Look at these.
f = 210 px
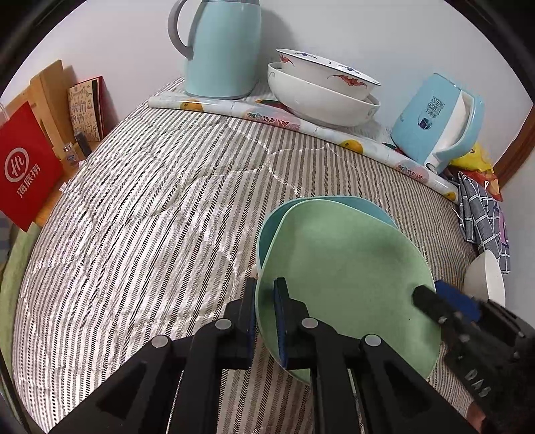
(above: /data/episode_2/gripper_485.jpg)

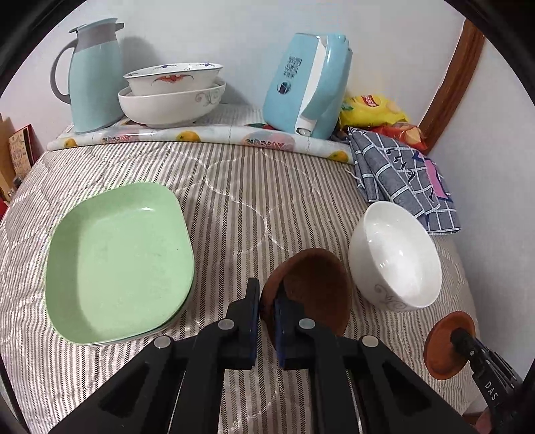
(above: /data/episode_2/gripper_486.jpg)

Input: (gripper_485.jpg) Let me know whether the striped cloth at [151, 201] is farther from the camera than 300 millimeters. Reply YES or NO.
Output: NO
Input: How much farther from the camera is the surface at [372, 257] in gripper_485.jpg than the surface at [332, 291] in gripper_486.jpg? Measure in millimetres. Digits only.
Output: 29
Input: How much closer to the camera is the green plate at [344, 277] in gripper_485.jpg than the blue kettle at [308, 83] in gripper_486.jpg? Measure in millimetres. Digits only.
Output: 104
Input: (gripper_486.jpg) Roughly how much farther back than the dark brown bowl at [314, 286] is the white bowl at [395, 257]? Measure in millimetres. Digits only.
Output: 78
